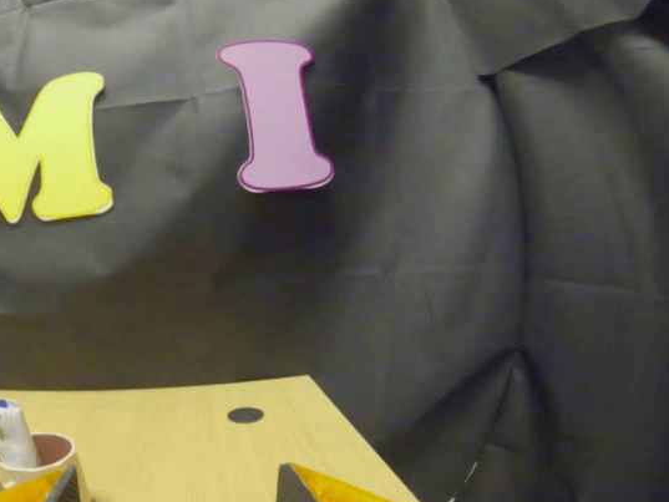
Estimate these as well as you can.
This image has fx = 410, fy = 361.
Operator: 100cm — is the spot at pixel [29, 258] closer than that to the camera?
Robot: yes
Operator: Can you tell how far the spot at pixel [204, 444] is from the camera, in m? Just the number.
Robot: 0.438
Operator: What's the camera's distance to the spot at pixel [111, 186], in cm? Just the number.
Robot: 58.8
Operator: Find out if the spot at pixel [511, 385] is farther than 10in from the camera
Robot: yes
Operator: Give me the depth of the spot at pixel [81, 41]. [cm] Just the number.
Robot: 59.1
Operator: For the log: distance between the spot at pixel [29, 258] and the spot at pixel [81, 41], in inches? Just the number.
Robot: 20.5
